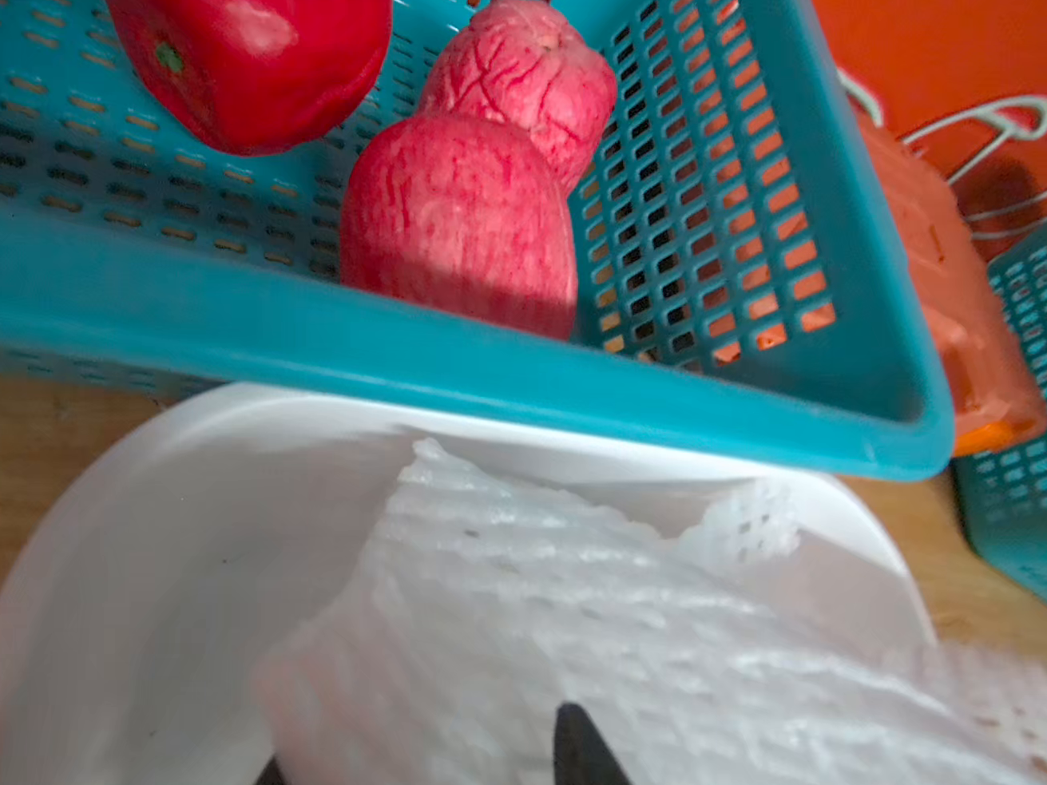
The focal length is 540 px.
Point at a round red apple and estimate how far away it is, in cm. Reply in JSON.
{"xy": [454, 215], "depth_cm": 13.2}
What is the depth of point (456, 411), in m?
0.073
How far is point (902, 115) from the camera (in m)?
0.354
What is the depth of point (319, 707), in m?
0.083
